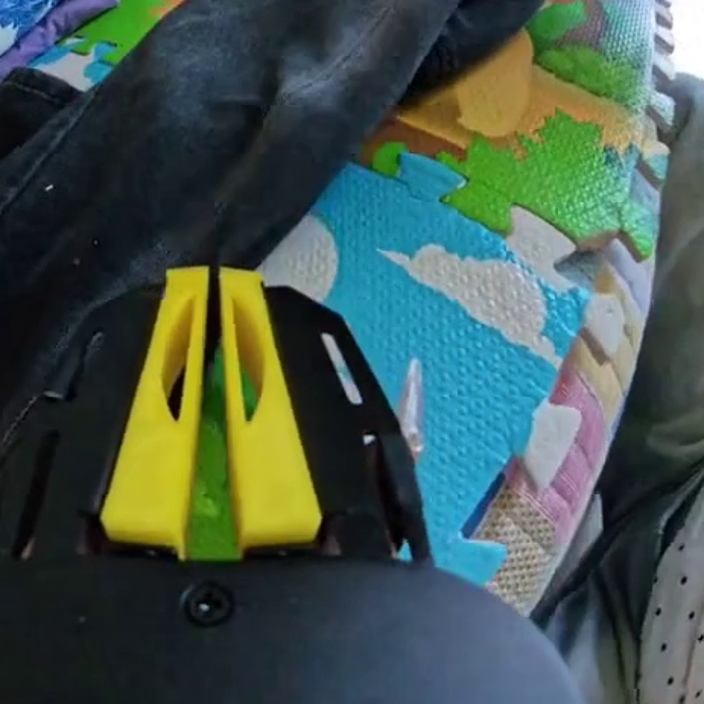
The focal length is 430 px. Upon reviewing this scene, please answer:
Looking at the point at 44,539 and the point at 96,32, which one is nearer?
the point at 44,539

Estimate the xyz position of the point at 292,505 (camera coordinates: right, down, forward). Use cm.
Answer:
(-0.9, 2.6, 7.0)

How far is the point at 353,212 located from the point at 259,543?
230 mm

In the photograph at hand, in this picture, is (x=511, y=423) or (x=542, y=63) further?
(x=542, y=63)

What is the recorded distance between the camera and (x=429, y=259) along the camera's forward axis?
0.253 m

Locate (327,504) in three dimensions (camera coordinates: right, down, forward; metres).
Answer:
(-0.003, 0.025, 0.071)

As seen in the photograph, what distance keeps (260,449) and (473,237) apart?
22.2cm

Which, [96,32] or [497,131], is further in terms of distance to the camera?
[96,32]

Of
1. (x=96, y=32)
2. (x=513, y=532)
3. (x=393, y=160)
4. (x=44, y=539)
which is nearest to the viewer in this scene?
(x=44, y=539)

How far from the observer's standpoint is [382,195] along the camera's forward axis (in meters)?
0.268

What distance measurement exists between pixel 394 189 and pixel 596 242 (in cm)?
14.2

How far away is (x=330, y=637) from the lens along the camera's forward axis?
0.168 ft

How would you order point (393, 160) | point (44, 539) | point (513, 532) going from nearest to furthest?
1. point (44, 539)
2. point (513, 532)
3. point (393, 160)

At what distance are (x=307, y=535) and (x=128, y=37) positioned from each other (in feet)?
1.794

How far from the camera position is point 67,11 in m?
0.342

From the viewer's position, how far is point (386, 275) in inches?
9.80

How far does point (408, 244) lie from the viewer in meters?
0.256

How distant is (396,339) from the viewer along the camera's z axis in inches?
9.35

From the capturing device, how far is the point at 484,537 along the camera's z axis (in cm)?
21.4

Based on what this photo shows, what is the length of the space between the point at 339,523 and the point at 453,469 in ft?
0.531

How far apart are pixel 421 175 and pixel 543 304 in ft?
0.372

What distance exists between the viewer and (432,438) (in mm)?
223

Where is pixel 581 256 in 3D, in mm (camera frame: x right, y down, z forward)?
(152, -54, 263)
